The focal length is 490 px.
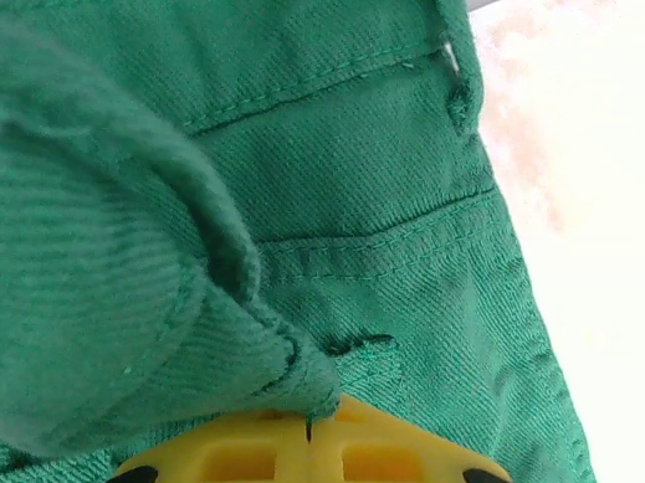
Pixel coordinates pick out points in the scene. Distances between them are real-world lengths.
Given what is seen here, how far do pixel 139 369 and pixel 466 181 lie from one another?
106mm

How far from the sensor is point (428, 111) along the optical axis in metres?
0.139

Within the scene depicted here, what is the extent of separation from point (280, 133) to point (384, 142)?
2.9 cm

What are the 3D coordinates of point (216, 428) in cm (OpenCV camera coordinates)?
(-1.6, 2.8, 7.4)

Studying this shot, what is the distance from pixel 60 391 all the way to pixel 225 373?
24mm

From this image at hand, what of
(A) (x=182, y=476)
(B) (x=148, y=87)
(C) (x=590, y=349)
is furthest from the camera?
(C) (x=590, y=349)

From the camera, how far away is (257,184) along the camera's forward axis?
4.92 inches

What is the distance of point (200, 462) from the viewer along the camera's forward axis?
67mm

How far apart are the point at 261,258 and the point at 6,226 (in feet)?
0.216

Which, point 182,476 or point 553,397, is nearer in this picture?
point 182,476

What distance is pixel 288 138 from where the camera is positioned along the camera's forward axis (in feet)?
0.405

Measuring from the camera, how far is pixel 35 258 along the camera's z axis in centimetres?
6.7

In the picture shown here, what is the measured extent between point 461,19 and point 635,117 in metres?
0.114

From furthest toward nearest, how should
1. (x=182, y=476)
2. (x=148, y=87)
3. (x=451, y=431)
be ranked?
1. (x=451, y=431)
2. (x=148, y=87)
3. (x=182, y=476)

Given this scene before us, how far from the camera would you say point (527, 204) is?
18.6 centimetres

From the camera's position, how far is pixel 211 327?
7.5 centimetres

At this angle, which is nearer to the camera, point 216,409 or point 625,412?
point 216,409

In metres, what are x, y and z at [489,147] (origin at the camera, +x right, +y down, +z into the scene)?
(0.060, -0.034, 0.177)

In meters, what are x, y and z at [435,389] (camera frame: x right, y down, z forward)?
(0.033, 0.044, 0.147)

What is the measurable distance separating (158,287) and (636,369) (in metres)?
0.225

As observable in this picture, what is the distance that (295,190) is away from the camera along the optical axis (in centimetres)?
12.6

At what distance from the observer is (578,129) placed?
195 millimetres

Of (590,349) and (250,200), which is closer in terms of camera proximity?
(250,200)
